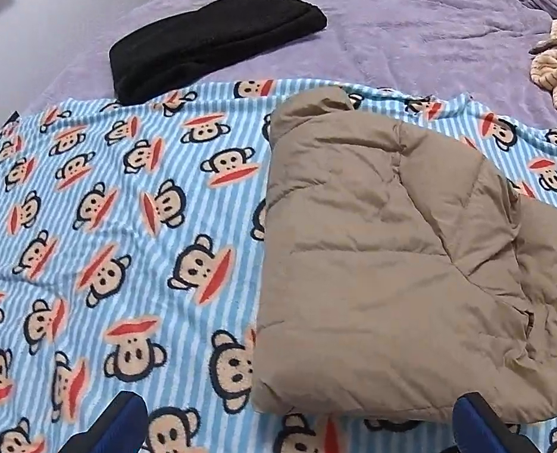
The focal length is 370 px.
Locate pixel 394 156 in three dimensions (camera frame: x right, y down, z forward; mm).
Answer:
(110, -70, 338)

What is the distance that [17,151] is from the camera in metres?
0.587

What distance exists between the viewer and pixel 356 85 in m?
0.574

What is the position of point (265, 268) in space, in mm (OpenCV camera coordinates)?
(-11, 35, 307)

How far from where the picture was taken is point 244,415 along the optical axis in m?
0.302

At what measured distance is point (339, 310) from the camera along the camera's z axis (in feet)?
0.846

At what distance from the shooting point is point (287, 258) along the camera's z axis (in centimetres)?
29.7

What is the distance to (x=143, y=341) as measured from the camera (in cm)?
35.8

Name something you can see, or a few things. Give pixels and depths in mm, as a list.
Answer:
- blue-striped monkey blanket [86,251]: 443 mm
- purple bedspread [414,19]: 788 mm
- tan quilted jacket [402,263]: 273 mm
- folded black garment [211,43]: 659 mm

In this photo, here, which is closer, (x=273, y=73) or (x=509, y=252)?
(x=509, y=252)

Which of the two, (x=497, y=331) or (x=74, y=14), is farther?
(x=74, y=14)

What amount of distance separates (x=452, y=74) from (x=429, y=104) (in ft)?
0.568

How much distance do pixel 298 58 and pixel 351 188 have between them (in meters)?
0.478

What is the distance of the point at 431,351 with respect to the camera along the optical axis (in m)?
0.231

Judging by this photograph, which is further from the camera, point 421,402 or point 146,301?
point 146,301

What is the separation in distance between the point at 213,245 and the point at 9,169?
1.570 ft

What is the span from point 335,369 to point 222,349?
146 millimetres

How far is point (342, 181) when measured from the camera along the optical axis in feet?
1.072
